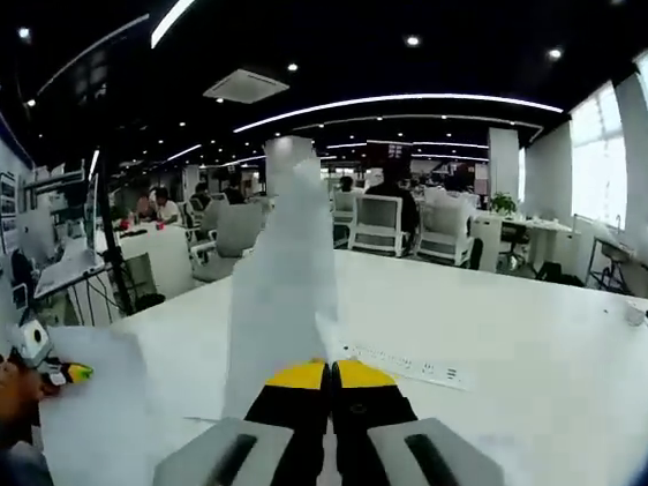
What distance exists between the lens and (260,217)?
2.076 m

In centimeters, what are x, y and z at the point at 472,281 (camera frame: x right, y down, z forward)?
(48.7, 12.2, 68.7)

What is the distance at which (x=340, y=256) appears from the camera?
98.1 cm

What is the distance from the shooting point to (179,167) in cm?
565.6

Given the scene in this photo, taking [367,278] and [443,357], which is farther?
[367,278]

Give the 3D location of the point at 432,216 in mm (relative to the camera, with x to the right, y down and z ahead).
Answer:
(1066, -268, 2208)

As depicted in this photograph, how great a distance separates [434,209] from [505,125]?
4062mm

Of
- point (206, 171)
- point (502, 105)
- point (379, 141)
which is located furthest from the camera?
point (206, 171)

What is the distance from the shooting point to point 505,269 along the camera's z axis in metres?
2.592

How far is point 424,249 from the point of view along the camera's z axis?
7.530ft

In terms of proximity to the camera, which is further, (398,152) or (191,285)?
(398,152)

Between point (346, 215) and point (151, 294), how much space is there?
9.271 feet

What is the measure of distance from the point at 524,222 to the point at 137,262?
3922 millimetres

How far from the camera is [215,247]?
212.2 cm

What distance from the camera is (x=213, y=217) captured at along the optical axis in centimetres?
278.3

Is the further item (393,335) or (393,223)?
(393,223)

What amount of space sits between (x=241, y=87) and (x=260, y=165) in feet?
10.025

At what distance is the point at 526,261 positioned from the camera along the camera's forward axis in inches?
108.67

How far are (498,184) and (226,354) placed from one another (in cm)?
573.4

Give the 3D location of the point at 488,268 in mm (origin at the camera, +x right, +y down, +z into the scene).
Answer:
(1984, 289, 2442)

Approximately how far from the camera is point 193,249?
6.170 ft

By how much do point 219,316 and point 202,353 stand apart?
14.6cm

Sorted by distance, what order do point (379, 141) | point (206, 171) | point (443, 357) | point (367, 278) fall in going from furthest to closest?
point (206, 171)
point (379, 141)
point (367, 278)
point (443, 357)
